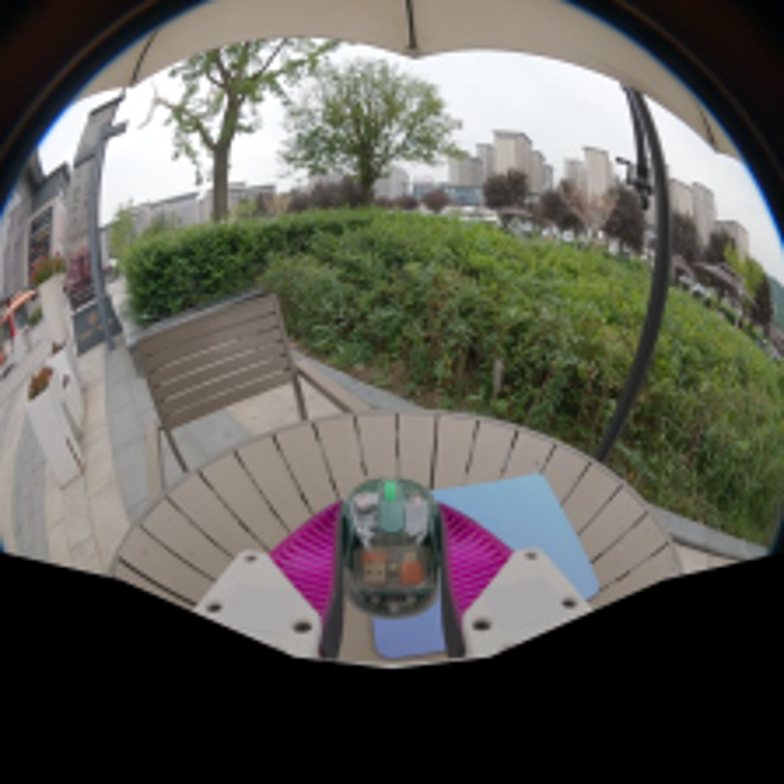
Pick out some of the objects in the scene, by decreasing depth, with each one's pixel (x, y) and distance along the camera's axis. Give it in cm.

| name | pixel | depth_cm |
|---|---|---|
| brown slatted chair | [222, 355] | 81.3 |
| light blue mouse pad | [523, 512] | 35.0 |

